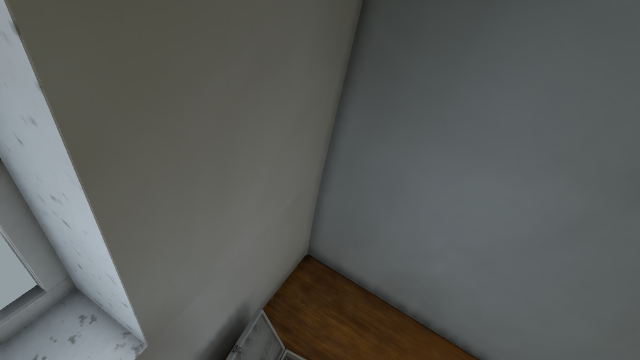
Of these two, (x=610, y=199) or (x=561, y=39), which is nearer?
(x=561, y=39)

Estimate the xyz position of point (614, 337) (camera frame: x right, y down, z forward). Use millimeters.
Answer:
(741, 396, 882)

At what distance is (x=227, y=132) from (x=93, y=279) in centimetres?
33.4

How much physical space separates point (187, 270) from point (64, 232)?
0.21 metres

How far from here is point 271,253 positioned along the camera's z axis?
1.03 m

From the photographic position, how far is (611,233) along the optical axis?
752 mm

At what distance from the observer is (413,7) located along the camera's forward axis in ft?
2.35

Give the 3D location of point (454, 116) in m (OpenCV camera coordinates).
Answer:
(0.304, -0.143, 0.792)

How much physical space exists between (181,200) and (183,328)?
369mm

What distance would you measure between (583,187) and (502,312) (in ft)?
1.57

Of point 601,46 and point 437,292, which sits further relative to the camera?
point 437,292

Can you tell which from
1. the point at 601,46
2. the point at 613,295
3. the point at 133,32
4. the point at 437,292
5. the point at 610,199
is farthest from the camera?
the point at 437,292

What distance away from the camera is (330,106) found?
0.89m

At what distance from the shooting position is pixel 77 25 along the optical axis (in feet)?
0.95

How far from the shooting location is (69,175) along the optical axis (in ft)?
1.20

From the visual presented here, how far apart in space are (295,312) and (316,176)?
0.47 metres

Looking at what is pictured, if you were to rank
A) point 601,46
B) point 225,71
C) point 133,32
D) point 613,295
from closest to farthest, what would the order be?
point 133,32, point 225,71, point 601,46, point 613,295

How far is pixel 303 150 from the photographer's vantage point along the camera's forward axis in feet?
2.86

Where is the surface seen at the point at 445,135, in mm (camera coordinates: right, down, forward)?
(296, -105, 827)

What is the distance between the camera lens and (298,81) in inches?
26.64

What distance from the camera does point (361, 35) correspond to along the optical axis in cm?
80.3

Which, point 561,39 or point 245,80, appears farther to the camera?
point 561,39

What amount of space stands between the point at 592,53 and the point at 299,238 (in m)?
0.92
